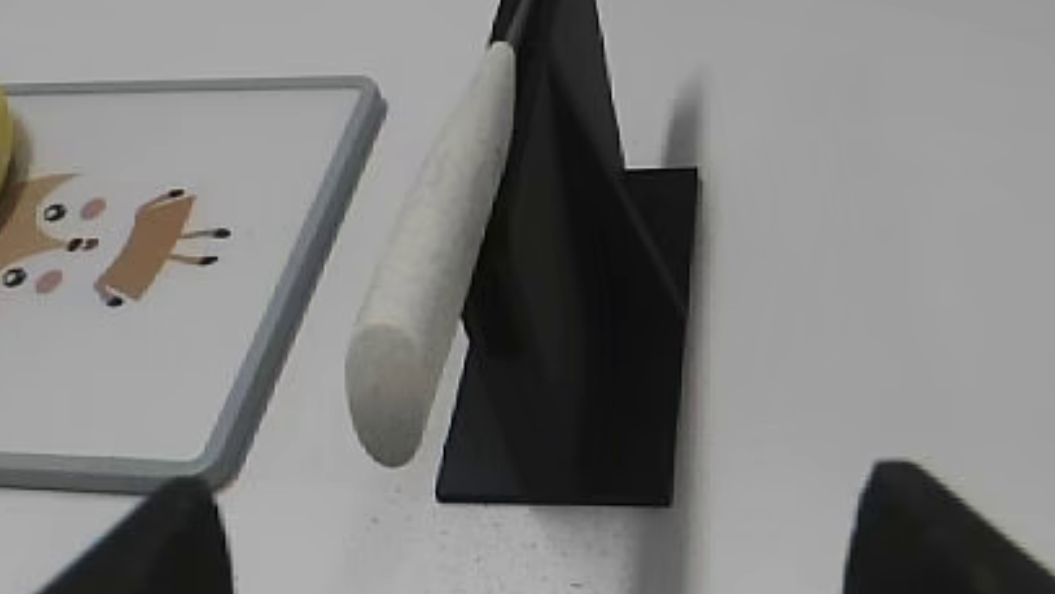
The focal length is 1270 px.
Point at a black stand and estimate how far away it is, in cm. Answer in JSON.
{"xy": [592, 284], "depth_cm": 42.9}
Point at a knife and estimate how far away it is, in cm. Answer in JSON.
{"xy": [444, 232], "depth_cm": 29.2}
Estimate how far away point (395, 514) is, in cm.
42.2
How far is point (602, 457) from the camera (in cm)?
41.9
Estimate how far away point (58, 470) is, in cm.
45.4
